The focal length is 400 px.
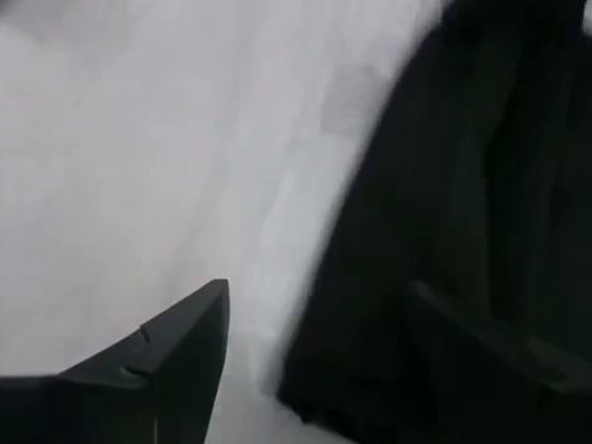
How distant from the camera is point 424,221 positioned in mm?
153

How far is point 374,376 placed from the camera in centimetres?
13.2

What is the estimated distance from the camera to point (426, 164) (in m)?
0.163

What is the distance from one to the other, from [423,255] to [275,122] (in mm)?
77

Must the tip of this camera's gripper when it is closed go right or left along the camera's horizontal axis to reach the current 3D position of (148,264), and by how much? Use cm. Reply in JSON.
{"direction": "left", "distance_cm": 5.5}

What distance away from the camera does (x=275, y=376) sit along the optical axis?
0.419ft

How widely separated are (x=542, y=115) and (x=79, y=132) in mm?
193

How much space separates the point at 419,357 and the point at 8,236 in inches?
5.00

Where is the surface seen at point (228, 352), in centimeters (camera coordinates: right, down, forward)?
(-2.2, 4.2, 12.7)

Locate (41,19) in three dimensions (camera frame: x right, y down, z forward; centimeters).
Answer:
(-10.0, -8.0, 15.2)

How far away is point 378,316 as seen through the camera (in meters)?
0.139

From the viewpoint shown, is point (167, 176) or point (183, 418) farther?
point (167, 176)

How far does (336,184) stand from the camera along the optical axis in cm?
15.7

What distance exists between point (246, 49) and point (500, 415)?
158 mm

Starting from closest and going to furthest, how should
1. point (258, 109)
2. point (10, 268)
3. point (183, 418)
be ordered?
point (183, 418)
point (10, 268)
point (258, 109)

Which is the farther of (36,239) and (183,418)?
(36,239)

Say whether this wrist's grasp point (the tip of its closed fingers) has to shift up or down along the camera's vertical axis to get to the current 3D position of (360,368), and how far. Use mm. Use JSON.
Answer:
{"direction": "down", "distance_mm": 29}

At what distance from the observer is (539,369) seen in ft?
0.205

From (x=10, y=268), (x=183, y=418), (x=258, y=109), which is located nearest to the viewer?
(x=183, y=418)

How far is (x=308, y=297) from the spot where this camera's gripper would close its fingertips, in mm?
31

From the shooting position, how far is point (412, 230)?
0.152m

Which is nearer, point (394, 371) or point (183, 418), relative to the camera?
point (183, 418)

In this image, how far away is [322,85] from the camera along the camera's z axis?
17.3cm

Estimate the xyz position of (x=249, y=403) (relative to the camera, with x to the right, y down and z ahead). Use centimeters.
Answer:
(-1.4, 5.7, 12.3)

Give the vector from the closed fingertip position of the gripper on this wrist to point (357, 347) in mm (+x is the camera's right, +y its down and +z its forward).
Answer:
(14, 23, 25)

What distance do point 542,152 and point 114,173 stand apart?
0.175 m

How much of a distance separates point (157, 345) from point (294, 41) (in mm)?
154
